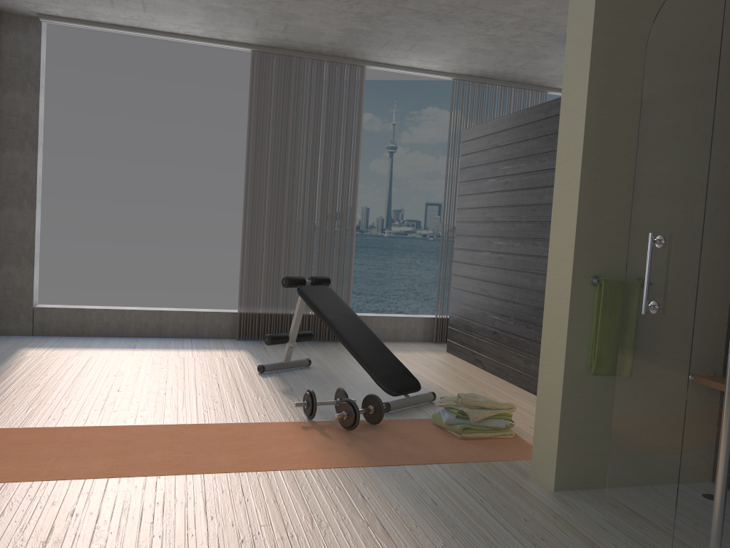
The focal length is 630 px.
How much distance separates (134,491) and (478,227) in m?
3.85

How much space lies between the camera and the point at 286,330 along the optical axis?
6182 millimetres

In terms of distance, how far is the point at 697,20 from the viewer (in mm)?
2181

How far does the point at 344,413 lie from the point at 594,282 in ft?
4.92

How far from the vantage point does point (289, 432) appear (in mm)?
3416

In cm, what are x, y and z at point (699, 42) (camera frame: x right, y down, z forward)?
(115, -79, 217)

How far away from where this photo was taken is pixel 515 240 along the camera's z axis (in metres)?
4.98

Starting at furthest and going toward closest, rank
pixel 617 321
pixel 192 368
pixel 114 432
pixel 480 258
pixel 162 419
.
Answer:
pixel 480 258
pixel 192 368
pixel 162 419
pixel 114 432
pixel 617 321

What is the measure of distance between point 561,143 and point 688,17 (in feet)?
2.54

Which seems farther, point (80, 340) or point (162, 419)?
point (80, 340)

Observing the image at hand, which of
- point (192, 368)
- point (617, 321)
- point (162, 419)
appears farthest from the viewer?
point (192, 368)

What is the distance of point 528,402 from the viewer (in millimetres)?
4409

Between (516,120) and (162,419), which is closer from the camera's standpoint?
(162,419)

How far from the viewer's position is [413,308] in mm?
35840

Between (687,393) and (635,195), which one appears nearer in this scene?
(687,393)

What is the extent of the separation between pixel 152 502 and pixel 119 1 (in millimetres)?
4019

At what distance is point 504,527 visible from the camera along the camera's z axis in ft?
8.01

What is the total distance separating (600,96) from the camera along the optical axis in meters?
2.74

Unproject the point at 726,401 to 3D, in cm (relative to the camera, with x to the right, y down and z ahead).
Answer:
(114, 40, 200)

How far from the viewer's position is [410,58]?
5.94 metres

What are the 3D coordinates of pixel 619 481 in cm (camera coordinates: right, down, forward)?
(99, 81, 246)

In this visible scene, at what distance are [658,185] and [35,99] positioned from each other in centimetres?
518

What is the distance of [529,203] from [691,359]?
279cm
